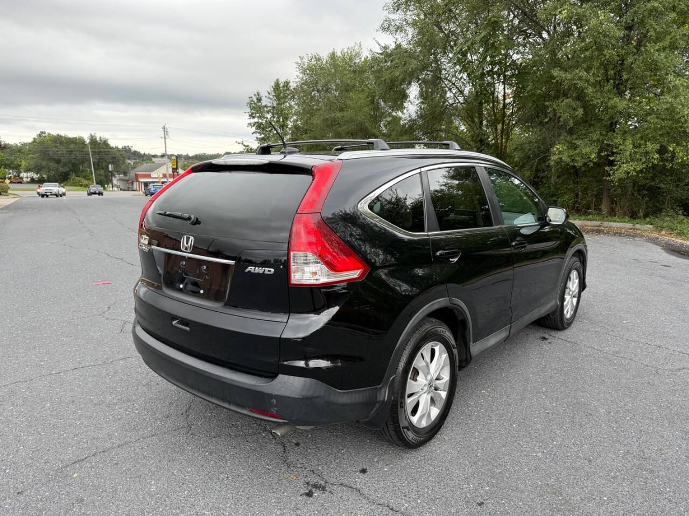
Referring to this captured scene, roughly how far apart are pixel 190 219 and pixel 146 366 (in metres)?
1.79

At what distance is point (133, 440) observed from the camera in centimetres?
259

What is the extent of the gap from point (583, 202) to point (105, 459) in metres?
18.1

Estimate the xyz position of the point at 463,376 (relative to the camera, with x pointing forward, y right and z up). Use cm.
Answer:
(349, 97, -97)

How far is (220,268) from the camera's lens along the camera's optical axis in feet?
7.31

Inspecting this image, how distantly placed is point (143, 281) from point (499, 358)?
9.80 ft

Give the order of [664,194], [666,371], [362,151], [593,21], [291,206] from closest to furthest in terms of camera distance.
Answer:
[291,206] < [362,151] < [666,371] < [593,21] < [664,194]

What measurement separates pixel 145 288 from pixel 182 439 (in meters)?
0.96

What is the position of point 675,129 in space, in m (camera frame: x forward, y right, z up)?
(11.47, 8.90, 3.47)

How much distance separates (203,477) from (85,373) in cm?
175

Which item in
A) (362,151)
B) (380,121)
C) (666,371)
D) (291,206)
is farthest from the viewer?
(380,121)

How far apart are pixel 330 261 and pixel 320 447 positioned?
1261mm

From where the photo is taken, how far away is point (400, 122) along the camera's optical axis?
2241cm

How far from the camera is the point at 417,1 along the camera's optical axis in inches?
736

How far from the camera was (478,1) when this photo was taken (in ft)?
52.2

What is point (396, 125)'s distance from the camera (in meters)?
22.7

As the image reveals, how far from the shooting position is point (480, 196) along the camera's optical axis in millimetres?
3162

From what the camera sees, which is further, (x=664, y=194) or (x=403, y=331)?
(x=664, y=194)

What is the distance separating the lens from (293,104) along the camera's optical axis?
3684cm

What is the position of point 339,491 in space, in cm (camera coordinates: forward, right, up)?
(223, -2, -122)

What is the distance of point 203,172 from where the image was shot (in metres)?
2.79

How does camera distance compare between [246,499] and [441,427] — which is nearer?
[246,499]
